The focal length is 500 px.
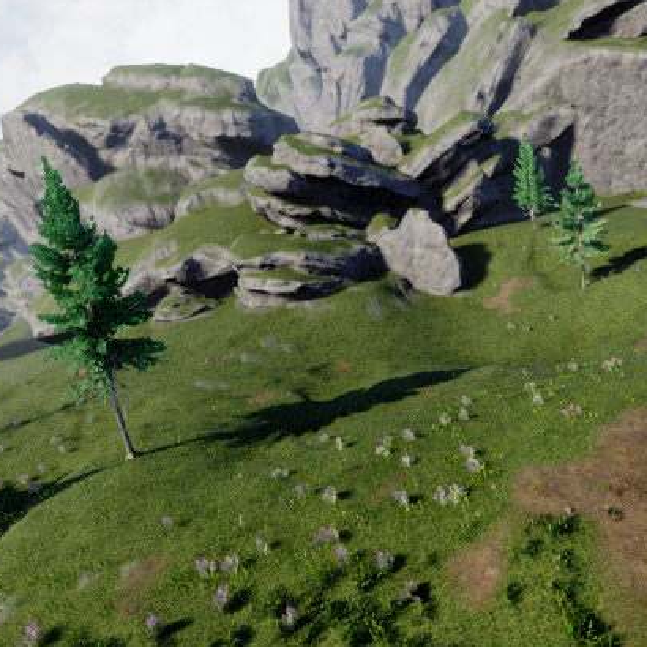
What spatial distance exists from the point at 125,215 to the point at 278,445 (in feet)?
165

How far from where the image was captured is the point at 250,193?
55.4 metres

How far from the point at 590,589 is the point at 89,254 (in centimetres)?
2288

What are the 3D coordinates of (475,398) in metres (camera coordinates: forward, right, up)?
(27.93, 8.29, -3.90)

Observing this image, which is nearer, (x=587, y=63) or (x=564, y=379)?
(x=564, y=379)

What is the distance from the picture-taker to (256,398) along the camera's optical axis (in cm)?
3400

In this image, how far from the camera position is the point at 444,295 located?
50.4m

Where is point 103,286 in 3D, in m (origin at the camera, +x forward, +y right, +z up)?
(23.44, -10.17, 1.85)

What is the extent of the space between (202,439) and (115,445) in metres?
5.40

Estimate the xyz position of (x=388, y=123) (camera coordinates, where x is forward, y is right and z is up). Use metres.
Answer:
(62.07, 8.37, 25.77)

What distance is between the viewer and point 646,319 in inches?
1310

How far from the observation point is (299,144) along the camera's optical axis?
52.2 meters

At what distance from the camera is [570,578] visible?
13747mm

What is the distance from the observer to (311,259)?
160 ft

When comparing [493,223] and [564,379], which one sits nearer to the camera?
[564,379]

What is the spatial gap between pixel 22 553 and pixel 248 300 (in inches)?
1223

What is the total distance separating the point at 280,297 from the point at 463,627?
37.5m

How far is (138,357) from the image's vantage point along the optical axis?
25.7 m

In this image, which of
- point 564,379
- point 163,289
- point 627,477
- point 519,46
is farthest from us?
point 519,46

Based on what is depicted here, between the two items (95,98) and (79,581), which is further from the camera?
(95,98)

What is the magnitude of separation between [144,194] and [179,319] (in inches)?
1060

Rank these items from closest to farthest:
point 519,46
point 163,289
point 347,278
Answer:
point 347,278, point 163,289, point 519,46

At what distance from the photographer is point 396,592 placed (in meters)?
15.1
